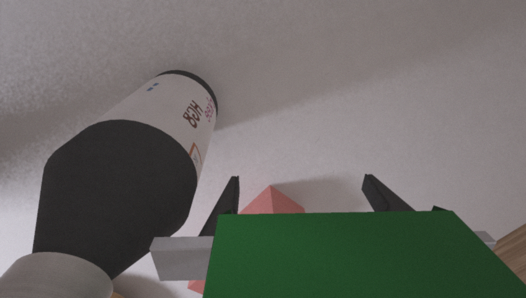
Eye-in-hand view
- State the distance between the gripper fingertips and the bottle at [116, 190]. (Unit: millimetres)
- ~86 millimetres
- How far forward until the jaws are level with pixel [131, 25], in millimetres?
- ~106 millimetres
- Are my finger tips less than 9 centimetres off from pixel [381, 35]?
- No
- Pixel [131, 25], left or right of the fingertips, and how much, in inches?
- Left by 4.7 inches
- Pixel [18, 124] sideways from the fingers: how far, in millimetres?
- Left by 238 millimetres
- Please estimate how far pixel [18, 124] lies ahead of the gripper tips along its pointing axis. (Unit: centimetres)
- ~10.3 centimetres
